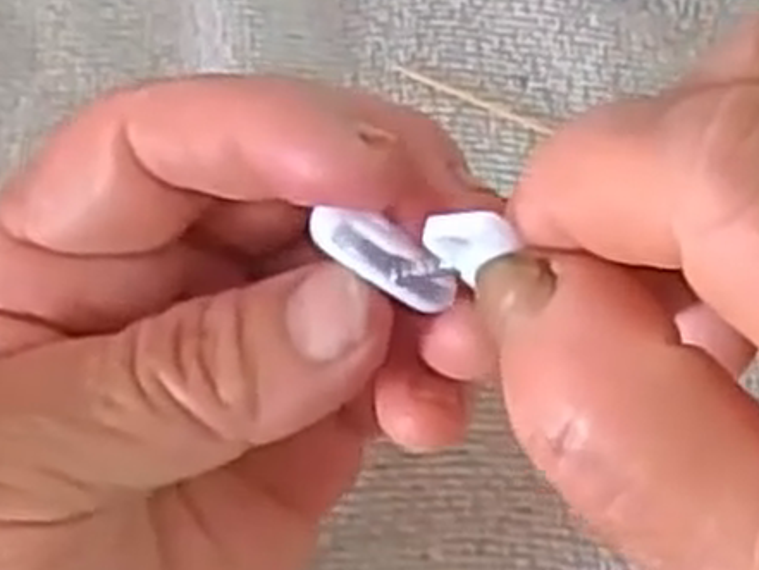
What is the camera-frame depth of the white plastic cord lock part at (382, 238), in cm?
17.7
